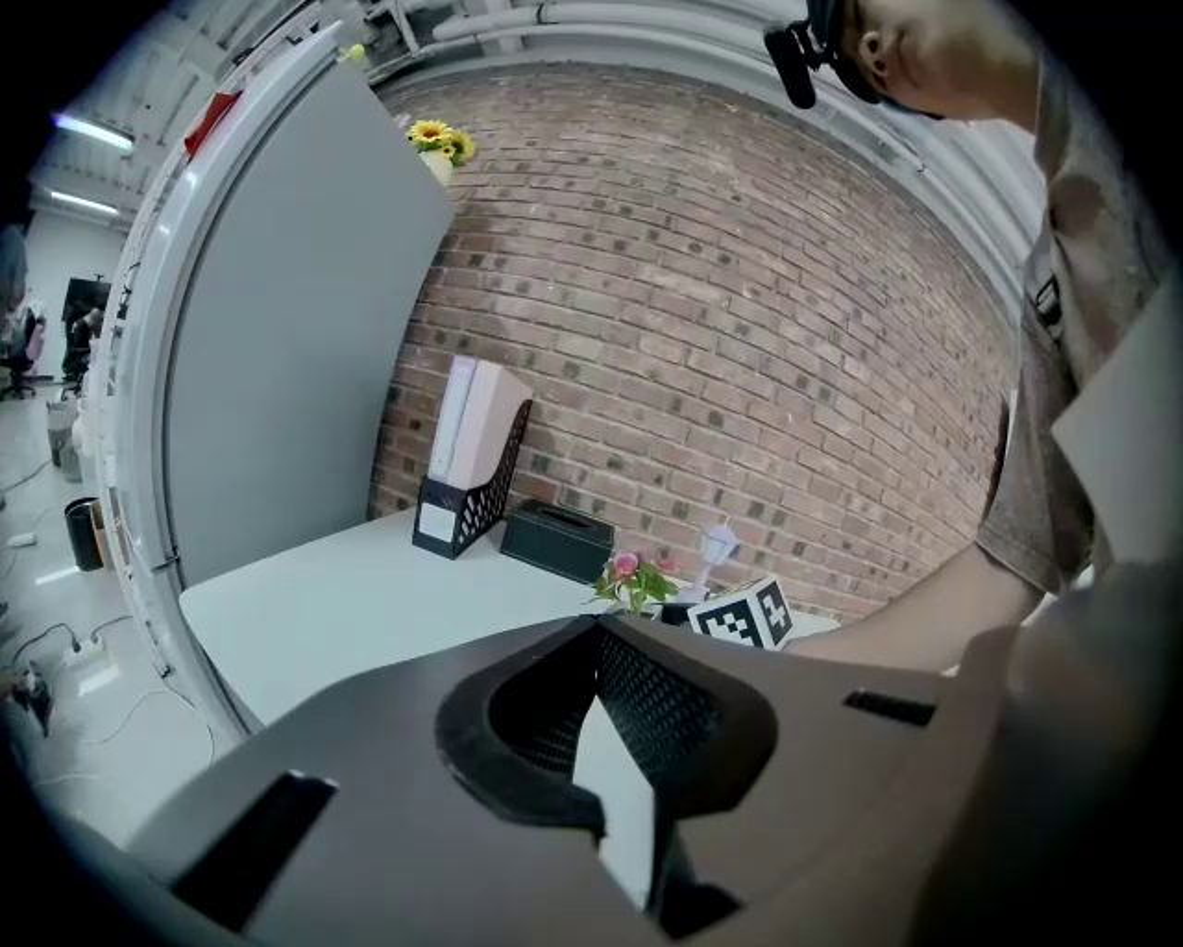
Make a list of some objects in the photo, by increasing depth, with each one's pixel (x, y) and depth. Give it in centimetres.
- pink flower bouquet: [633, 581]; 34.9 cm
- black file holder: [477, 509]; 50.3 cm
- black box: [564, 542]; 51.0 cm
- white lantern: [718, 542]; 51.9 cm

